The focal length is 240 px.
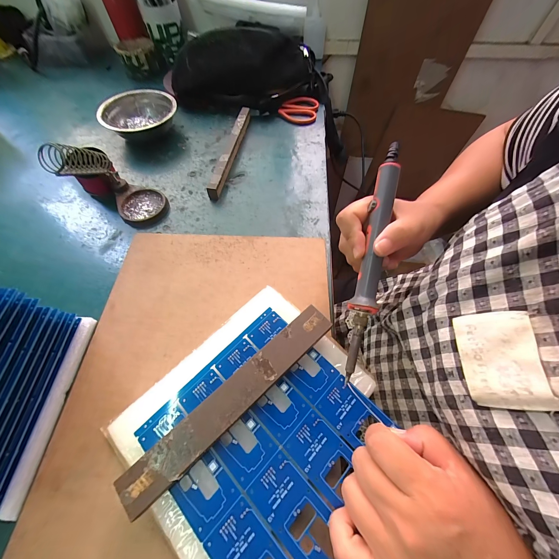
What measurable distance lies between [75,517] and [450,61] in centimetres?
93.3

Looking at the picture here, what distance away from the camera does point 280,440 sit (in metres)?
0.206

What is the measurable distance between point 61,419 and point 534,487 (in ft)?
1.172

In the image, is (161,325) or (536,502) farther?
(161,325)

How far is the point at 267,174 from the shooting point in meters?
0.404

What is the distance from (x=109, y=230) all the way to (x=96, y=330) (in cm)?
14.7

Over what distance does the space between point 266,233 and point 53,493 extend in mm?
330

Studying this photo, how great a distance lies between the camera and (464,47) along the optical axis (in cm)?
52.2

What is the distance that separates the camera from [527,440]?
0.437ft

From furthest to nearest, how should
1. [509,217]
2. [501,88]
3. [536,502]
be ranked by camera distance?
[501,88]
[509,217]
[536,502]

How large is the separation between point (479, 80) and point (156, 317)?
33.51 inches

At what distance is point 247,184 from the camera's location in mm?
393

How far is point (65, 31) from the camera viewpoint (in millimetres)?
521

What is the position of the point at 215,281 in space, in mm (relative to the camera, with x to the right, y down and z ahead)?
(-80, 3, 306)

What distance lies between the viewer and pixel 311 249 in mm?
330

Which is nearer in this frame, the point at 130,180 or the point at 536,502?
the point at 536,502

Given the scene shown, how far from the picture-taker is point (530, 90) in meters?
0.580

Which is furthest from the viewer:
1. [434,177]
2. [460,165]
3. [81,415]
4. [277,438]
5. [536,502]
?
[434,177]

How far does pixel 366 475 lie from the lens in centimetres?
16.3

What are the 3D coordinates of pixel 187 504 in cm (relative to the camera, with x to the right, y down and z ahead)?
(-7.0, 17.1, 18.5)

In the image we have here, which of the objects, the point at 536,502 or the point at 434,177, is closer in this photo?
the point at 536,502

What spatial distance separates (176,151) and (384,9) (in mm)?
475

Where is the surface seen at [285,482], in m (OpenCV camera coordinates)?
(0.005, 0.160, 0.192)
